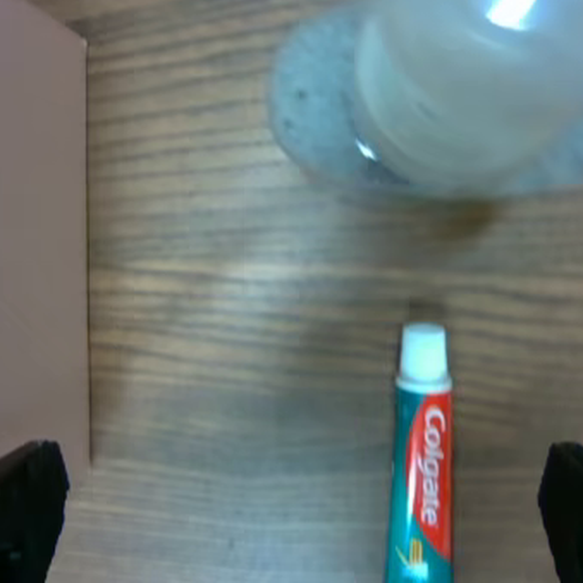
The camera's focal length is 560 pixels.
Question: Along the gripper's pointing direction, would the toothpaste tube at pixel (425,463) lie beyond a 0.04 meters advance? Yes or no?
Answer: yes

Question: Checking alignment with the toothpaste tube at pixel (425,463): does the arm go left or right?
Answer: That's right.

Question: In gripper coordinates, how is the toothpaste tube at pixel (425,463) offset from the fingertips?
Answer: Move the gripper 0.049 meters to the right, 0.082 meters down and 0.090 meters forward.

